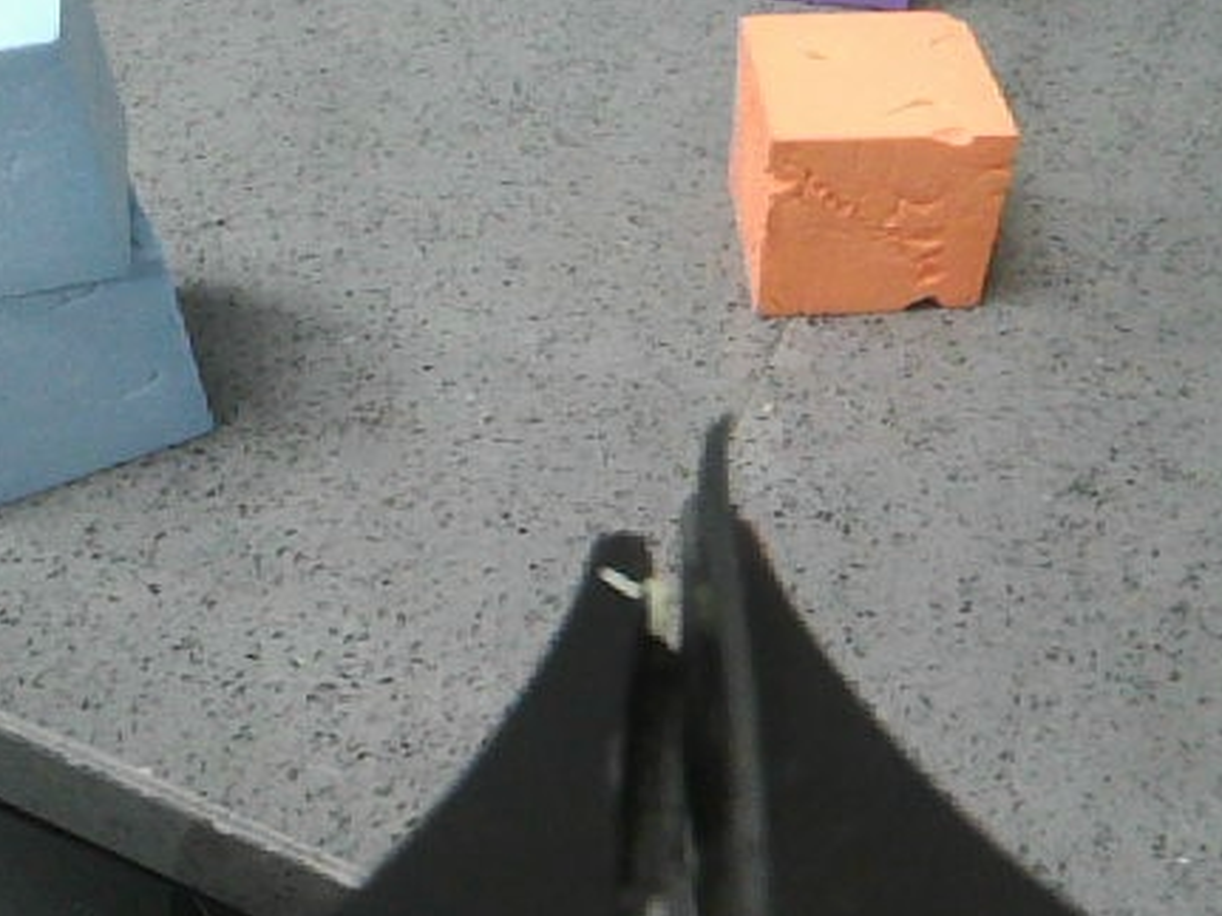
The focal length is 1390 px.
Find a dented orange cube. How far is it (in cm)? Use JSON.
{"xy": [877, 137], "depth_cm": 34.4}
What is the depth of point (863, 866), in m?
0.069
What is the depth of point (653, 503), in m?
0.331
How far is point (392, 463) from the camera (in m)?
0.339
